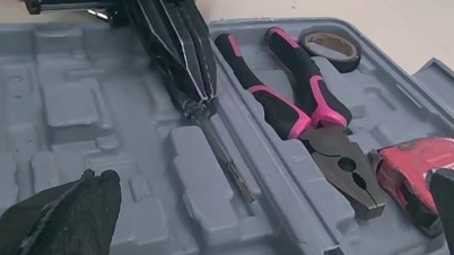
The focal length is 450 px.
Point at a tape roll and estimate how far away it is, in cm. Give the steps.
Pixel: (332, 46)
Endpoints: (305, 34), (357, 64)
Size in the image = √((357 − 305)² + (64 − 34)²) = 60 px
True size ≈ 4.2 cm
Depth = focal length × true size ÷ size in the image = 450 × 4.2 ÷ 60 = 31.5 cm
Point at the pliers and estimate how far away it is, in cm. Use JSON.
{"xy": [317, 122], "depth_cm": 23.4}
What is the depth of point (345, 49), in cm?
30.7
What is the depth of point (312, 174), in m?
0.198
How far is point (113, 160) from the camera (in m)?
0.189
